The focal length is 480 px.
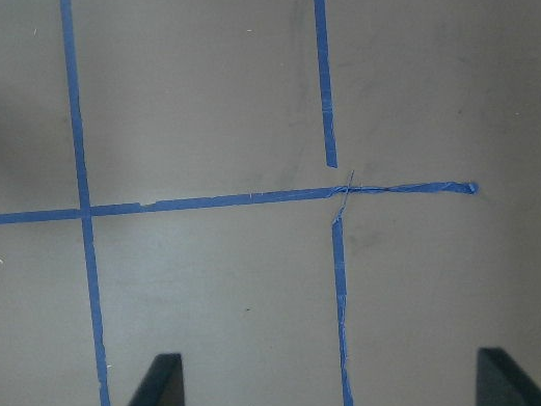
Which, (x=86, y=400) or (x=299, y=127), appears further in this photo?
(x=86, y=400)

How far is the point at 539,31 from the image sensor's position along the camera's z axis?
43.5 centimetres

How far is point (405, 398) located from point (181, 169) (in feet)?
1.044

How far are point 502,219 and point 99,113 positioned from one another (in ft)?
1.326

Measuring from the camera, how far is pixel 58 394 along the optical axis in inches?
20.06

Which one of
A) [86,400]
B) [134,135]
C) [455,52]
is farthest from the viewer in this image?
[86,400]

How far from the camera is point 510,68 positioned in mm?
441

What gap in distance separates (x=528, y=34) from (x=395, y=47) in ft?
0.407

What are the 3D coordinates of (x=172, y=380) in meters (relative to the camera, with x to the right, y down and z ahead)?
(-0.027, 0.049, 0.136)

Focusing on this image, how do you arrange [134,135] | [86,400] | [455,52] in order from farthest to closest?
[86,400], [134,135], [455,52]

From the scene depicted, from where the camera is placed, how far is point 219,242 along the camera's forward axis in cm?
48.0

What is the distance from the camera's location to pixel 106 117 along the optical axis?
0.476 meters

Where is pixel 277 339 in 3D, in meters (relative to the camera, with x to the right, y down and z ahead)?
(0.007, 0.136, 0.486)

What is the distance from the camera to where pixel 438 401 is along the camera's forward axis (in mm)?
480

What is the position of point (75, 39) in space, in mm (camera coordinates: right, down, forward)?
(-189, -158, 470)

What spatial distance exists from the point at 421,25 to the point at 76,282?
0.421 metres

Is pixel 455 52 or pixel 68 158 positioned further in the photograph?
pixel 68 158

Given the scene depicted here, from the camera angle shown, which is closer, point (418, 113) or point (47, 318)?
point (418, 113)

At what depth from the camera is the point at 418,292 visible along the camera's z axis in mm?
470

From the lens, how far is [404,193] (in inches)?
18.16

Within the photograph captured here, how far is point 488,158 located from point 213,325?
1.033 feet

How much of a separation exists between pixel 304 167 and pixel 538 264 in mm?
245

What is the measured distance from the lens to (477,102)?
0.447 m
